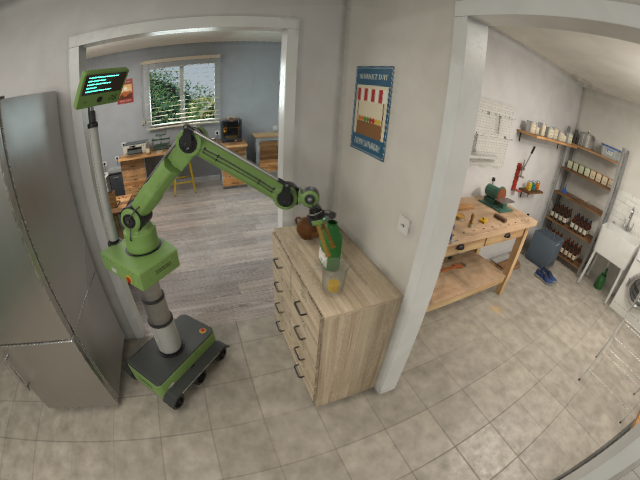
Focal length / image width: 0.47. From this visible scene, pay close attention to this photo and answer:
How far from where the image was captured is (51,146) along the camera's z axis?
1.056 m

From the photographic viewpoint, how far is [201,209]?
4.070 metres

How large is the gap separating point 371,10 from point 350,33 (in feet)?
0.818

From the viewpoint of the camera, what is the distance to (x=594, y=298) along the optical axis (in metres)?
2.609

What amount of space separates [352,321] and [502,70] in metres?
2.533

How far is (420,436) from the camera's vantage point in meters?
1.480

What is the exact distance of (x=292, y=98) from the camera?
160.9cm

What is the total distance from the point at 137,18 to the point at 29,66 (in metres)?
0.695

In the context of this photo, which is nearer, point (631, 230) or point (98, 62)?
point (631, 230)

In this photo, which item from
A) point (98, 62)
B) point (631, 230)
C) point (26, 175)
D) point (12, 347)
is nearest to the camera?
point (26, 175)

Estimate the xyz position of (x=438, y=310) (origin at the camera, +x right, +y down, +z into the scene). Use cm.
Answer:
(107.2, 63.8, 251.1)

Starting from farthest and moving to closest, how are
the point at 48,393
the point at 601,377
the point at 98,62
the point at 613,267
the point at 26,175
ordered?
the point at 98,62
the point at 613,267
the point at 601,377
the point at 48,393
the point at 26,175

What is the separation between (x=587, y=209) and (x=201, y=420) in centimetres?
465.3

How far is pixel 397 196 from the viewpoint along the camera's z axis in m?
1.368

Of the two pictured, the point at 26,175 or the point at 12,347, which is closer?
the point at 26,175

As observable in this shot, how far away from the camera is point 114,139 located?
4075 mm

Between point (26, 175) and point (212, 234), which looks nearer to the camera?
point (26, 175)

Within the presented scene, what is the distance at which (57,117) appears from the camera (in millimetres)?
1090

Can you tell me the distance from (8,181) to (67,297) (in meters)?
0.697

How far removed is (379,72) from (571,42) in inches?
70.83

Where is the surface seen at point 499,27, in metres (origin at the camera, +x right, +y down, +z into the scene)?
(1.498, -1.773, 1.731)

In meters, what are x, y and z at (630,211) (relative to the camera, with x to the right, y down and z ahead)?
(4.060, -0.373, 2.380)

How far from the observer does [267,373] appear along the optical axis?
1874 millimetres
